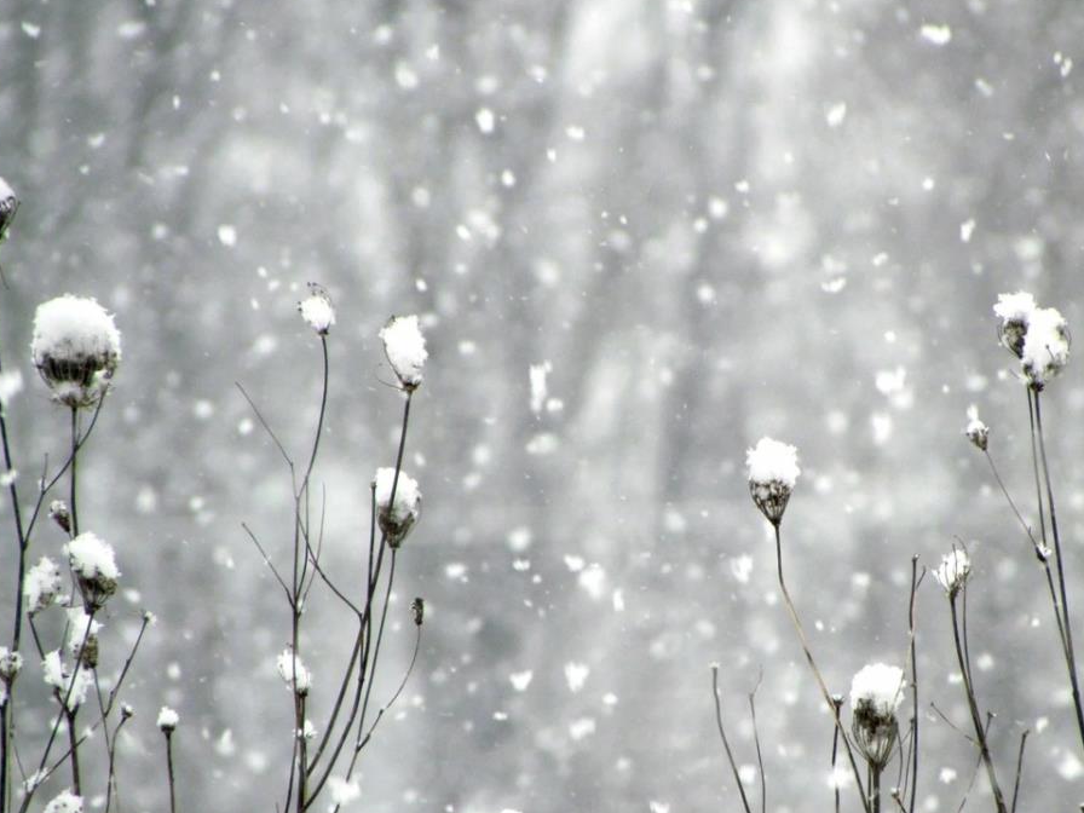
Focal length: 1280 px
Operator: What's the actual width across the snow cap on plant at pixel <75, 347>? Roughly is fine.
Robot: 4 centimetres
